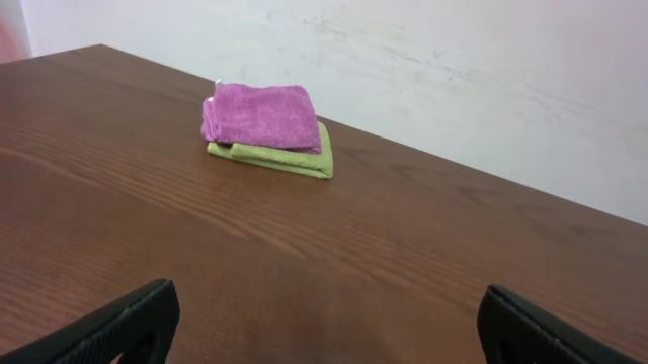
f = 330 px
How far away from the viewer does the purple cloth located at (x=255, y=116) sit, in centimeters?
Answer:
Approximately 44.0 cm.
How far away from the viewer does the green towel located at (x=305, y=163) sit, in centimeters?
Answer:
It's about 44.0 cm away.
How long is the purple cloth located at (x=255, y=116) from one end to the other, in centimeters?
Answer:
It measures roughly 15.3 cm.
